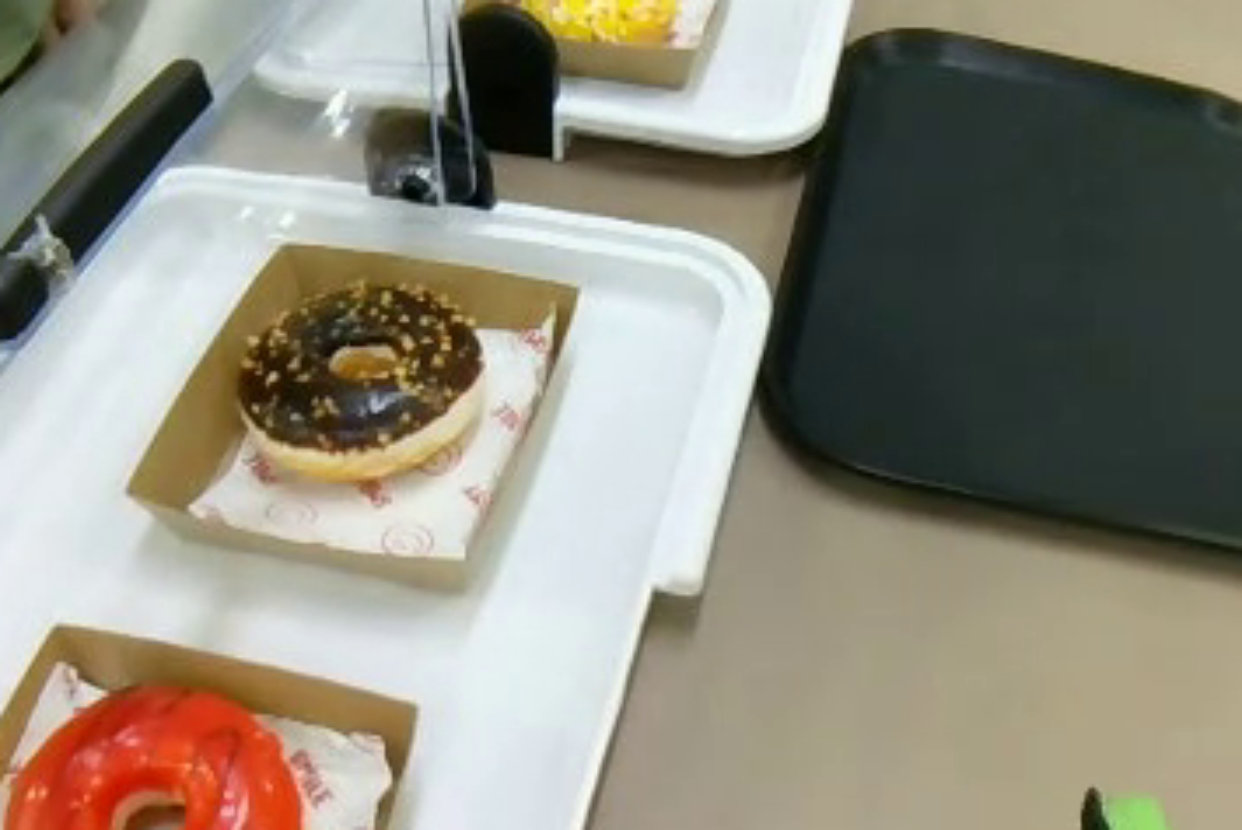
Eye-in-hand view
Q1. What's the minimum gripper opening that fits around the chocolate-iced donut at (x=365, y=379), in m? Roughly is fine.
A1. 0.09 m.

Q2. closer to camera: the chocolate-iced donut at (x=365, y=379) or the black tray at (x=1058, y=281)?
A2. The chocolate-iced donut.

